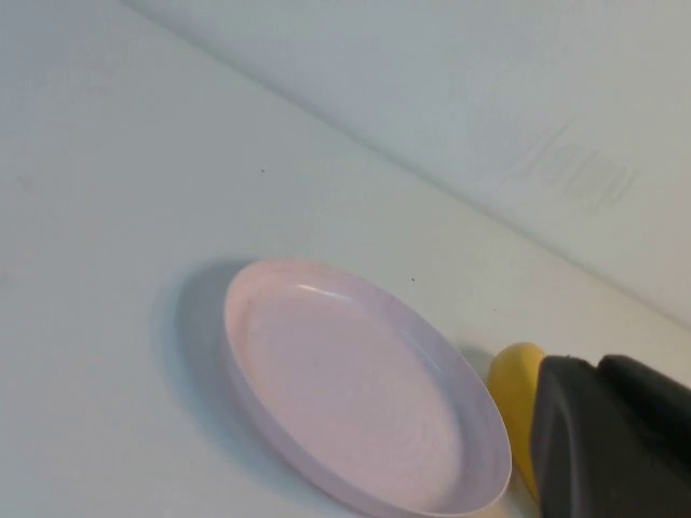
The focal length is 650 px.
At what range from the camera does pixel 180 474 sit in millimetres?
265

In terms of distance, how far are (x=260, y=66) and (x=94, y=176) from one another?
0.358 meters

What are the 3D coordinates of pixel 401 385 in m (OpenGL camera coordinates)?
(0.036, -0.069, -0.400)

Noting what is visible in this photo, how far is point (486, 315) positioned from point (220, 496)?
1.184ft

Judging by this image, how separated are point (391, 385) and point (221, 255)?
132mm

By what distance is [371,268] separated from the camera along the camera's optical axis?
1.706 ft

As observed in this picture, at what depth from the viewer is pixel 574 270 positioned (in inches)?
33.40

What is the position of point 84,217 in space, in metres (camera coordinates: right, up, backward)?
(-0.141, 0.031, -0.361)

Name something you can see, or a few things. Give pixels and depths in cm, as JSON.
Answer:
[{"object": "yellow fruit", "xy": [517, 400], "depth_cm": 40.9}, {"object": "pink plate", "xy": [356, 390], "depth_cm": 37.2}]

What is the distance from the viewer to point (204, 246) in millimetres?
407

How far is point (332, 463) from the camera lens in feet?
1.034

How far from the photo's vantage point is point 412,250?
0.599 m

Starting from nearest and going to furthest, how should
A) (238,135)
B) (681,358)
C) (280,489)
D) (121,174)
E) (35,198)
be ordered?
1. (280,489)
2. (35,198)
3. (121,174)
4. (238,135)
5. (681,358)

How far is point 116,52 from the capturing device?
1.861 ft

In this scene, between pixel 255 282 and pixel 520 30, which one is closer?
pixel 255 282

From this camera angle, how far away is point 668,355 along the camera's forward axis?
2.650ft

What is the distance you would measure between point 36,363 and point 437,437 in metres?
0.219

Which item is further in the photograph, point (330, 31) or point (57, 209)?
point (330, 31)
